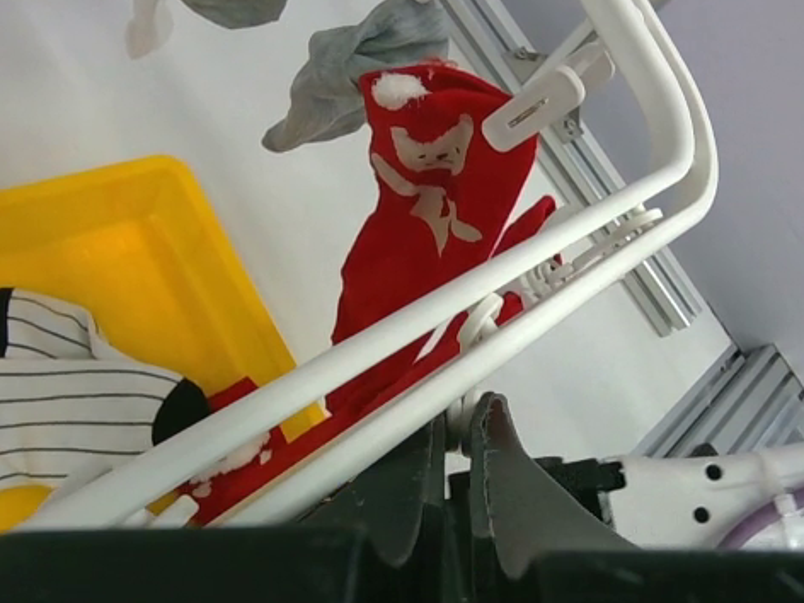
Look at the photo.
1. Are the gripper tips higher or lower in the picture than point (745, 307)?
Lower.
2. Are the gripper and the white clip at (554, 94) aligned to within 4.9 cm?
Yes.
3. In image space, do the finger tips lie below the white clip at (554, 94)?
Yes.
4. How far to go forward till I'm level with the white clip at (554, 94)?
11.6 cm.
